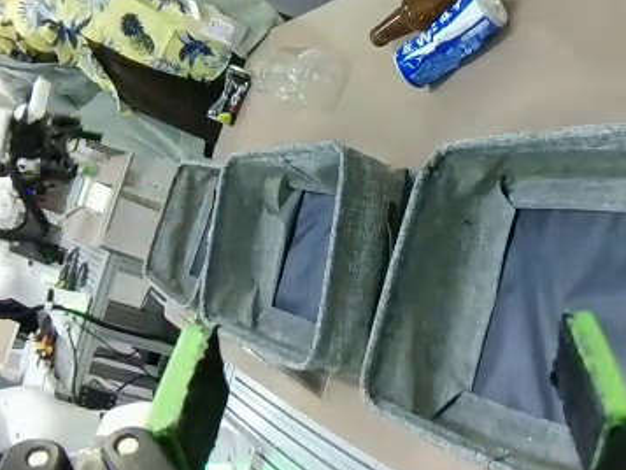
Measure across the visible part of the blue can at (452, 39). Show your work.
Real size: about 5.1 cm
Endpoints: (437, 20), (468, 58)
Size in the image = sqrt((468 - 437)^2 + (58 - 20)^2) = 49 px
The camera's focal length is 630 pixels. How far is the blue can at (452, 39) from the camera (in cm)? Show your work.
Depth = focal length * real size / size in the image = 630 * 5.1 / 49 = 65.6 cm
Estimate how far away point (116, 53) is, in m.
1.26
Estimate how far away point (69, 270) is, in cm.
267.8
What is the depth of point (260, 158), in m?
0.75
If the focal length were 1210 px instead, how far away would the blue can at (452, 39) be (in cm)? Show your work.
Depth = focal length * real size / size in the image = 1210 * 5.1 / 49 = 125.9 cm
